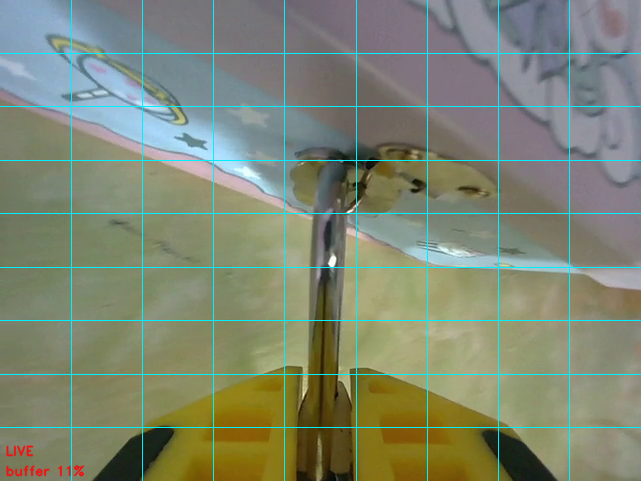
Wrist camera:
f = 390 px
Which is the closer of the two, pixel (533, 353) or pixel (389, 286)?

Pixel (389, 286).

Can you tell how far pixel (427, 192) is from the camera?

7.4 centimetres.

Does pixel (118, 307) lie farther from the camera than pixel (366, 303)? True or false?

False.

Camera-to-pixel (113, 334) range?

9.1 centimetres.

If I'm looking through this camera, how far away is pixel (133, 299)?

9.4 centimetres.

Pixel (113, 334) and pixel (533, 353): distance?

19.0 centimetres.

